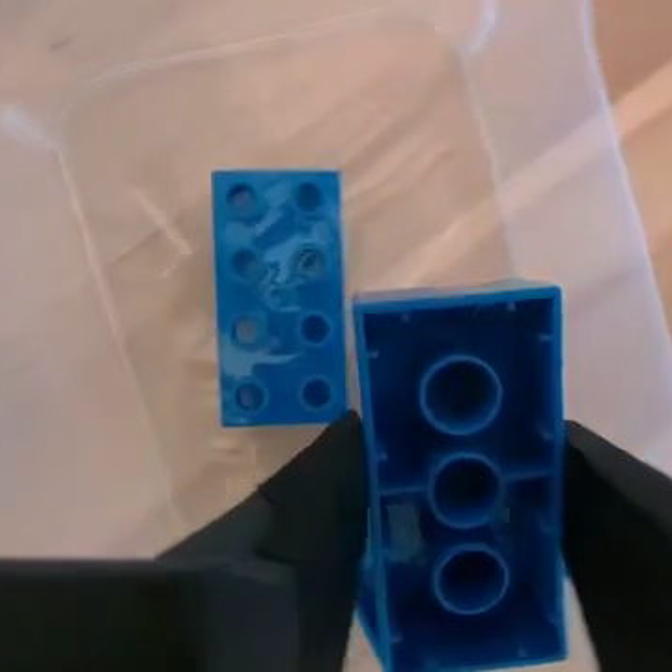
**What's the span of the blue block seen at (279,206) along its longest direction?
[A] 3 inches [B] 6 inches [C] 2 inches [D] 4 inches**
A

**Would a 3 inches slot accommodate the blue block seen at (279,206) widthwise?
[A] Yes [B] No**
A

